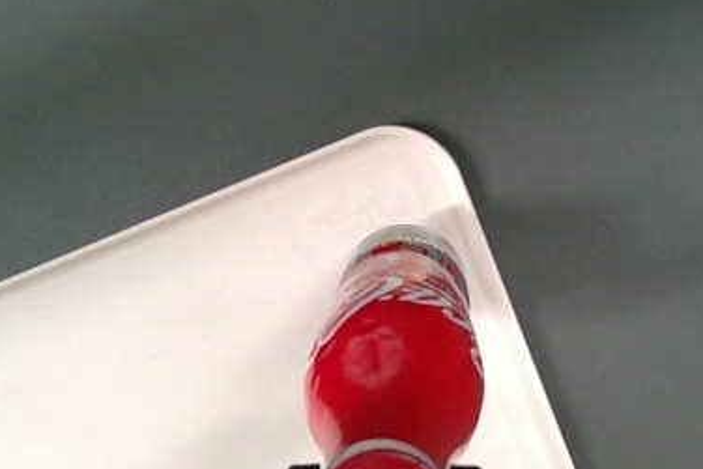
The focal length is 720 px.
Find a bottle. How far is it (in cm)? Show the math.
Pixel: (393, 391)
Endpoints: (306, 405), (468, 437)
Span in the image = sqrt((468 - 306)^2 + (437 - 405)^2) = 165 px
Physical span ≈ 4.1 cm
Depth = focal length * physical span / span in the image = 720 * 4.1 / 165 = 17.9 cm
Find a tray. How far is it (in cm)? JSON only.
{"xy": [94, 410], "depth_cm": 36.9}
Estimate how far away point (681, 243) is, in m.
0.335
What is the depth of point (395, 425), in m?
0.158
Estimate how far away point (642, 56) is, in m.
0.320
